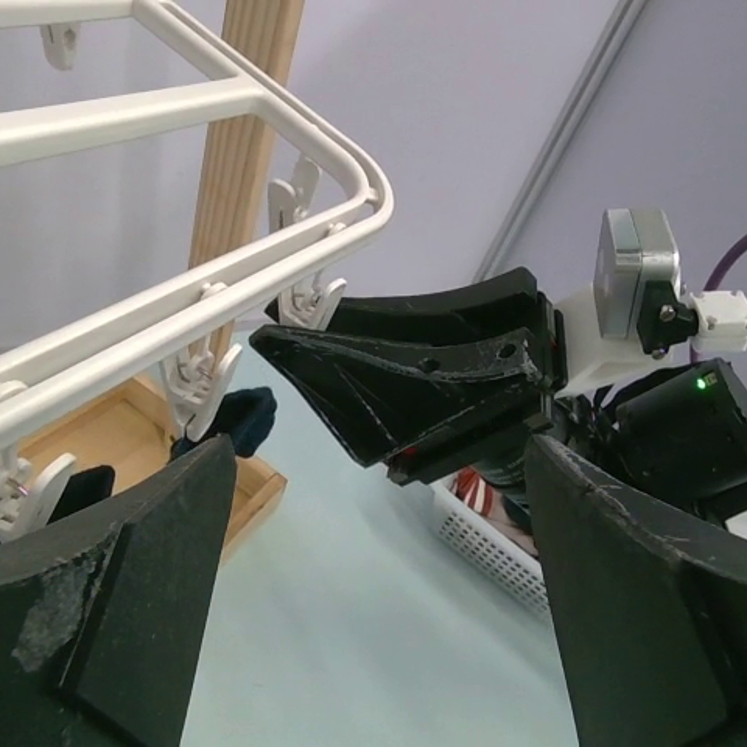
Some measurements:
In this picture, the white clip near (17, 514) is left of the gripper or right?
left

